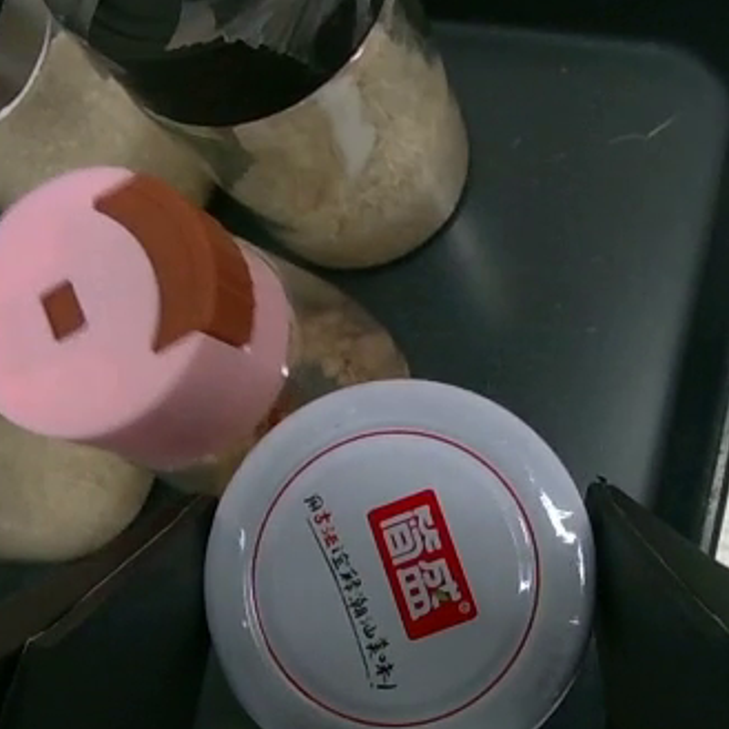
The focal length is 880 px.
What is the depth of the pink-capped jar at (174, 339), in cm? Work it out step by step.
Actual size ≈ 3.9 cm
Edge pixels: (107, 449), (236, 239)
Size in pixels = sqrt((236 - 107)^2 + (449 - 239)^2) = 246 px
Depth = focal length * actual size / size in pixels = 880 * 3.9 / 246 = 14.0 cm
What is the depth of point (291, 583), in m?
0.13
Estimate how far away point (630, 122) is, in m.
0.24
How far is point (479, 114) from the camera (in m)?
0.25
